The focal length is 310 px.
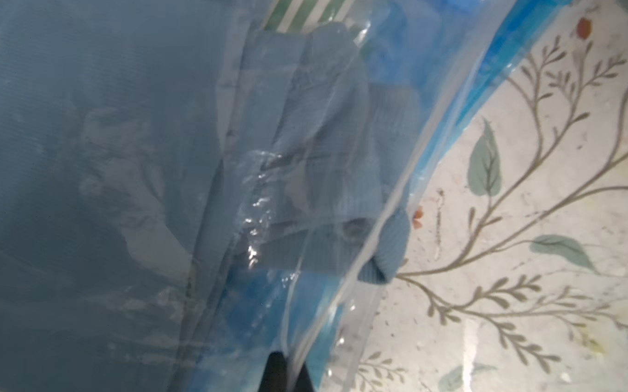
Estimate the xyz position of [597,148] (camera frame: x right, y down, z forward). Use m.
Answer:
(0.121, -0.019, 0.146)

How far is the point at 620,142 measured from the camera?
0.147 meters

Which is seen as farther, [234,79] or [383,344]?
[383,344]

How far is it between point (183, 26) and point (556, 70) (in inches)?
6.44

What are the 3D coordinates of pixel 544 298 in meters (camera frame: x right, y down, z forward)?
(0.095, 0.040, 0.140)

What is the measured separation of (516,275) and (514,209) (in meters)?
0.026

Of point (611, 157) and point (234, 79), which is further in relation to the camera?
point (611, 157)

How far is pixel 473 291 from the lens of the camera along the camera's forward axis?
5.52 inches

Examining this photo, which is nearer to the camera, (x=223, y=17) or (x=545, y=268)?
(x=223, y=17)

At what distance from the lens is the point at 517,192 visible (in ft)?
0.474

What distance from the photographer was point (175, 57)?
118 mm

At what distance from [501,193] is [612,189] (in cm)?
4.5

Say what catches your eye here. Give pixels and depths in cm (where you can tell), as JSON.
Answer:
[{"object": "blue ribbed cloth", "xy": [319, 107]}, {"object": "strip", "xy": [512, 58], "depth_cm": 13.9}]

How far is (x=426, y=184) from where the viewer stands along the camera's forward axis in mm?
144

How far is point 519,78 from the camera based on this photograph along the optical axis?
0.490 ft

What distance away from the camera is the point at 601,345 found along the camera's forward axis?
0.454 ft

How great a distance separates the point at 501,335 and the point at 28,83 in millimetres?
220

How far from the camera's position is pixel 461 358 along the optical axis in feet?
0.451
